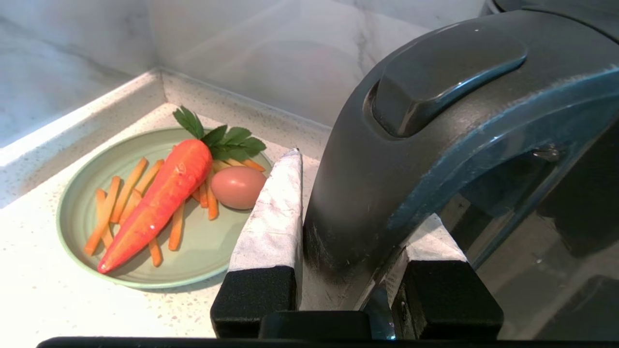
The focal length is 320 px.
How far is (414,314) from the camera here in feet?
0.26

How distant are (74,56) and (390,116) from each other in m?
0.38

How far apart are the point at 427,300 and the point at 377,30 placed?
0.901 ft

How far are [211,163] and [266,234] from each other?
0.26m

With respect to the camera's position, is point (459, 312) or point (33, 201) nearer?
point (459, 312)

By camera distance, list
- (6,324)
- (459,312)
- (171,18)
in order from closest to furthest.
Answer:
(459,312), (6,324), (171,18)

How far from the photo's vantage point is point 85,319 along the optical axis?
0.776ft

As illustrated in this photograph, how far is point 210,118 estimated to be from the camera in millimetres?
443

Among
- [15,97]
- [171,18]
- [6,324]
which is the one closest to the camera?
[6,324]

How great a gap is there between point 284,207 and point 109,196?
286 mm

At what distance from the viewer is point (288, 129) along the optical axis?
1.279 feet

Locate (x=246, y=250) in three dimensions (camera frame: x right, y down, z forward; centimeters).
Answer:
(-1.8, 2.0, 8.8)

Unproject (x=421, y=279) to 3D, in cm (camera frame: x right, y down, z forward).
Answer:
(2.8, 2.5, 8.1)

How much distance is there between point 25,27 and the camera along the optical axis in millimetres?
276

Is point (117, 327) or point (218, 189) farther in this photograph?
point (218, 189)

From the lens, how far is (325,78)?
34.1 centimetres

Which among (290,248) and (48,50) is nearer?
(290,248)

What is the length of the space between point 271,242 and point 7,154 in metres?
0.35

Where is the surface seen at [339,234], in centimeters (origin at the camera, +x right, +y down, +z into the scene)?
(0.9, 1.7, 10.1)

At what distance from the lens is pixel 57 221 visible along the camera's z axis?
0.27 m

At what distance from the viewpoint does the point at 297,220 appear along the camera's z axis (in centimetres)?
10.1

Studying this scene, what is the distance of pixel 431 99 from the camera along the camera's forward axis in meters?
0.08

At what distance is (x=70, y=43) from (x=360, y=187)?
37.4cm
